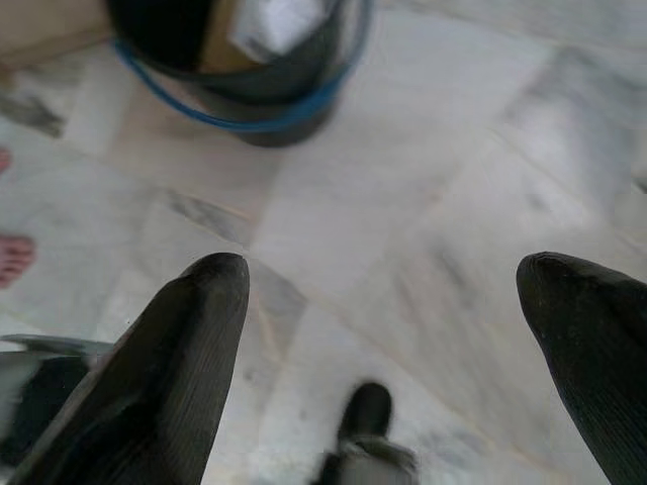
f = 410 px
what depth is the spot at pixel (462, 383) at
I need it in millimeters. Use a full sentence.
The photo places the spot at pixel (462, 383) at a depth of 603 mm.
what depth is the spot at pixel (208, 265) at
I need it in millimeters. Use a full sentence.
The photo places the spot at pixel (208, 265) at a depth of 86 mm.
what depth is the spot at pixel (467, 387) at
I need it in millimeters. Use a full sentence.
The photo places the spot at pixel (467, 387) at a depth of 602 mm.
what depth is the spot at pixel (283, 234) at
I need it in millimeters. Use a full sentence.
The photo places the spot at pixel (283, 234) at a depth of 639 mm.
